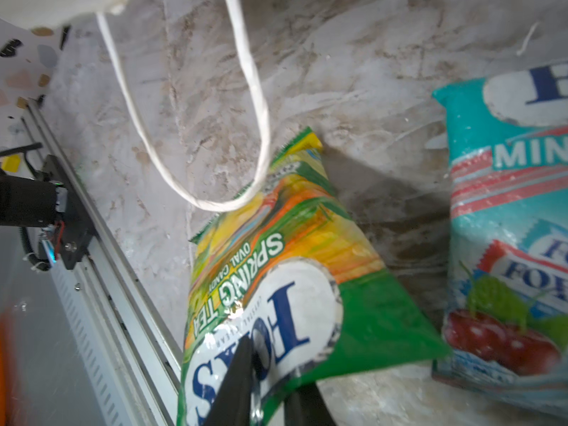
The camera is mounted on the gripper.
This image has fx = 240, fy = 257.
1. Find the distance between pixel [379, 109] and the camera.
6.4 inches
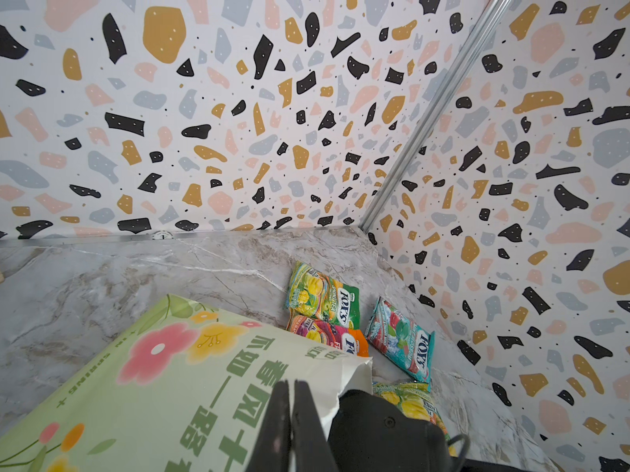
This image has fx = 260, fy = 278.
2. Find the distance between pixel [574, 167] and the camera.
21.6 inches
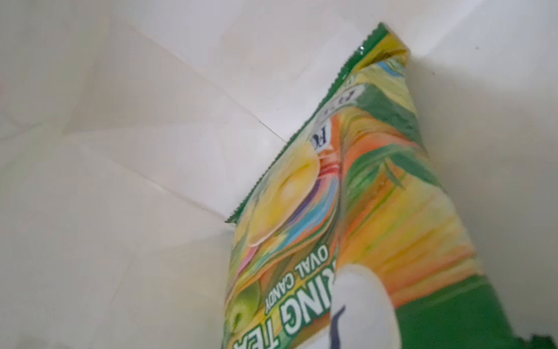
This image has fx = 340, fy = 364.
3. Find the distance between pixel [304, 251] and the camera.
5.1 inches
